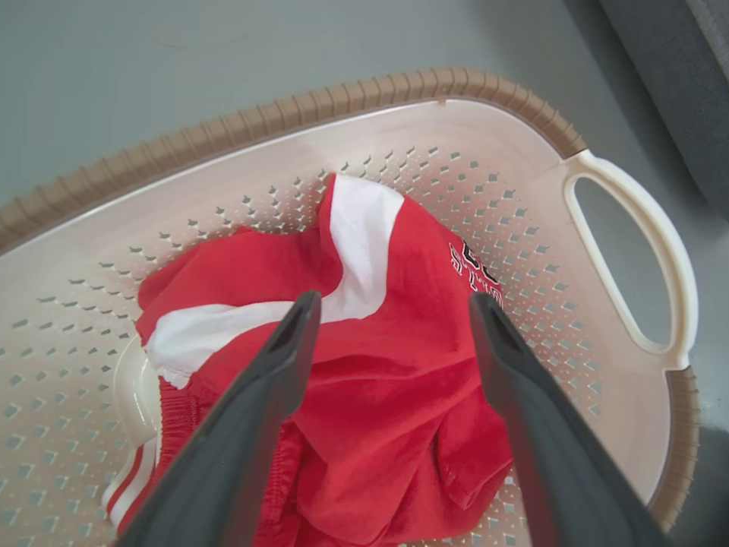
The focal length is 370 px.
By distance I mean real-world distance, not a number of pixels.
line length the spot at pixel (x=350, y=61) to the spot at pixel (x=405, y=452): 12.2 inches
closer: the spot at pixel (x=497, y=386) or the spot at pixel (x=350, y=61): The spot at pixel (x=497, y=386)
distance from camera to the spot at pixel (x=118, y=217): 5.4 inches
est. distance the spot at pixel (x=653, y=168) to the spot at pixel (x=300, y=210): 16.1 inches
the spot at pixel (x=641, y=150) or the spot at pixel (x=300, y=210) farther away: The spot at pixel (x=641, y=150)
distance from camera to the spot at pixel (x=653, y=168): 15.1 inches
